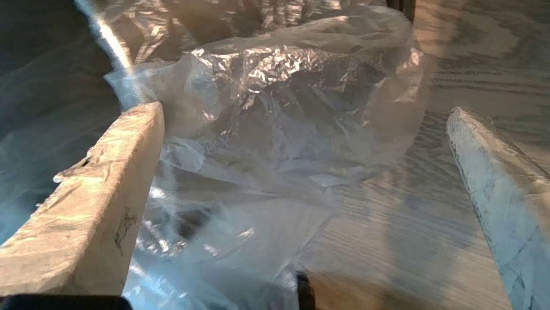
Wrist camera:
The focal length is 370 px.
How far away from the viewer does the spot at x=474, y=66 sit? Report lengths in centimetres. 34.8 centimetres.
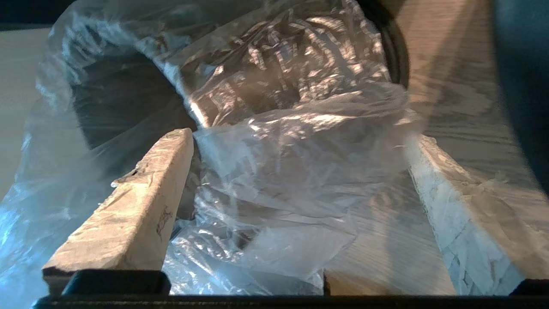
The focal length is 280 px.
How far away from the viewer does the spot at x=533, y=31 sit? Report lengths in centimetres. 27.1 centimetres.
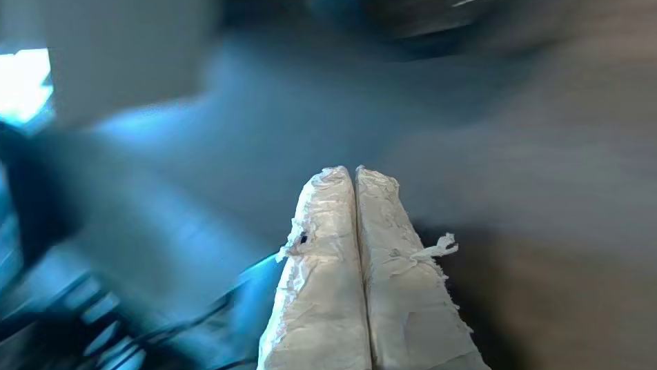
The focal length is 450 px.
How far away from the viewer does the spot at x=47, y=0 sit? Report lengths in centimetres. 57.4 centimetres.
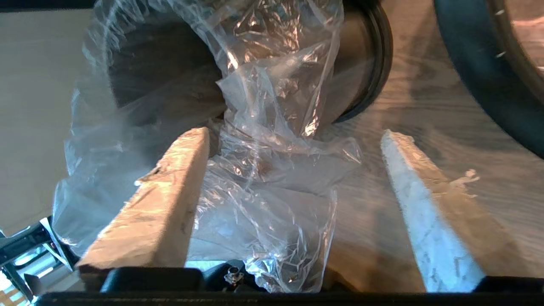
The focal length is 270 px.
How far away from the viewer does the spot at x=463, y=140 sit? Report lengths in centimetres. 39.1 centimetres.
